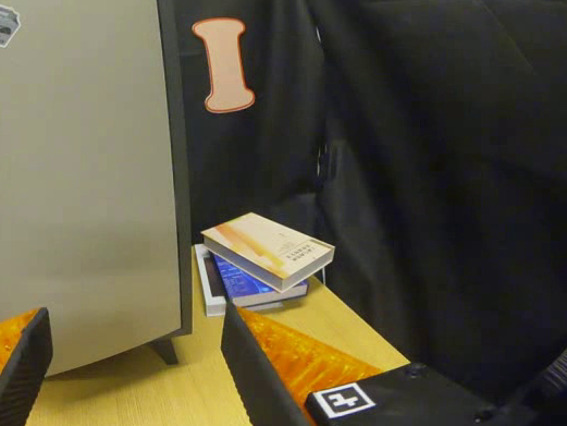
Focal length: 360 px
In three-dimensional space, how far apart are the spot at (416, 201) and the spot at (168, 187)? -> 724 millimetres
In three-dimensional space, how far apart are the spot at (31, 331) and the spot at (125, 129)? -> 246 millimetres
In three-dimensional space, how far apart are the spot at (255, 405) and the spot at (297, 123)? -> 983 millimetres
Guess how far the spot at (31, 331) is from the lens. -> 100 millimetres
what is distance of the spot at (168, 187) to the camera -> 349 millimetres
Is distance camera to the spot at (416, 201) smaller than 400 millimetres? Reply YES or NO. -> NO
Range to the spot at (255, 405)? -> 106 millimetres
